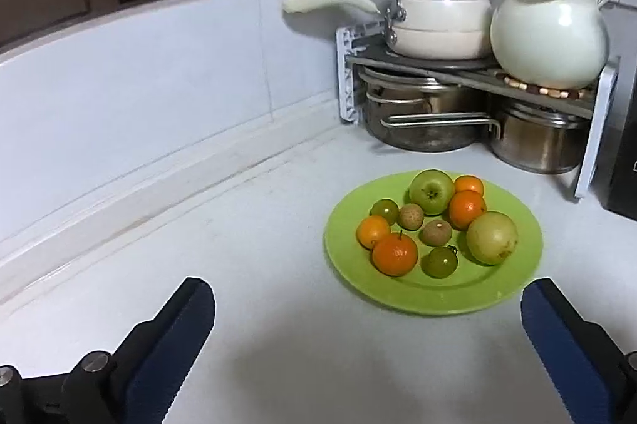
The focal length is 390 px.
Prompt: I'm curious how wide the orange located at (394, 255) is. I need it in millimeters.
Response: Around 39 millimeters, I'd say.

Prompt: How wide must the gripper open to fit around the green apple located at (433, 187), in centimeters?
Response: About 4.5 centimeters, judging by the image.

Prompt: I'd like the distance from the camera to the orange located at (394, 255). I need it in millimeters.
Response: Somewhere near 327 millimeters.

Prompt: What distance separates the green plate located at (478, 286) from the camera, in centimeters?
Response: Its depth is about 31.8 centimeters.

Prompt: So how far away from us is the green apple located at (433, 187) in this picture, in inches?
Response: The depth is 15.8 inches.

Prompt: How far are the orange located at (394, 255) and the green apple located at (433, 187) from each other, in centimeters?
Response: Estimated: 10.3 centimeters.

